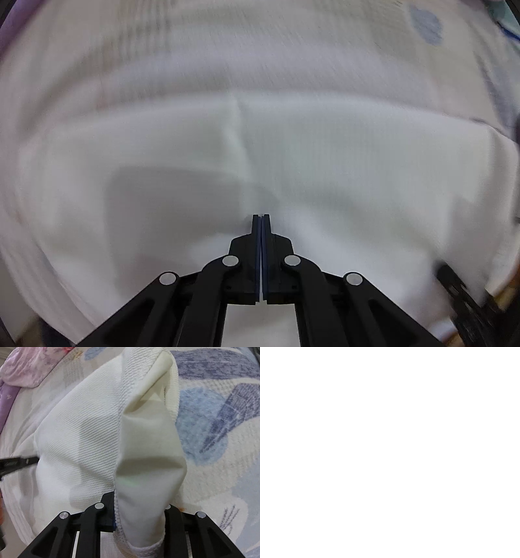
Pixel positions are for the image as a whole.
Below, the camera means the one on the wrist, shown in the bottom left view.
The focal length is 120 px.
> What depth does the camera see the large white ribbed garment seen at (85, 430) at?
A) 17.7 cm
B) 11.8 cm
B)
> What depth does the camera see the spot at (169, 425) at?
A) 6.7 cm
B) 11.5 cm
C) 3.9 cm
A)
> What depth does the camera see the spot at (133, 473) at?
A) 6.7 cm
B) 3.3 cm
A)
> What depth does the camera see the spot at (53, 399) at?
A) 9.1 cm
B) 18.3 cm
B)
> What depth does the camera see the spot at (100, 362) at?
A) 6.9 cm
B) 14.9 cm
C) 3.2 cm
B)
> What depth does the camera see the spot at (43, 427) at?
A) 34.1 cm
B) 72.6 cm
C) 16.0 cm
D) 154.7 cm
C)
